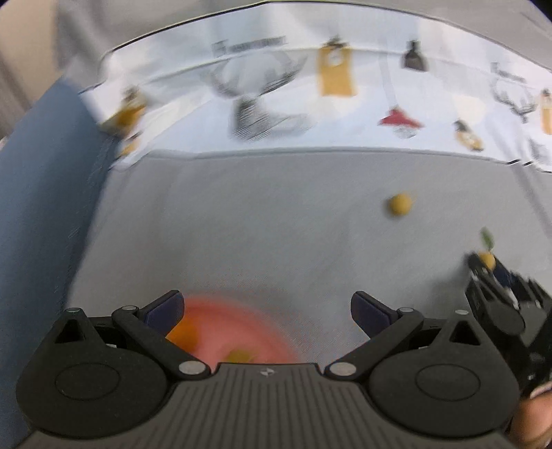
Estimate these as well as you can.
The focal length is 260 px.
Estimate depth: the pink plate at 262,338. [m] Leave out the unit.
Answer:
0.217
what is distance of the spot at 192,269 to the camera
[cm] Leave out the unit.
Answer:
27.6
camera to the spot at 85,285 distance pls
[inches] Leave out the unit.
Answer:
9.8
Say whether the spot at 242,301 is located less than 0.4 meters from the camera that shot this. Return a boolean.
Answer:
true
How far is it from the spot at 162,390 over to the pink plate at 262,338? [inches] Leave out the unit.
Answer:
7.0
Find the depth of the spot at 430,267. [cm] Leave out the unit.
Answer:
24.8
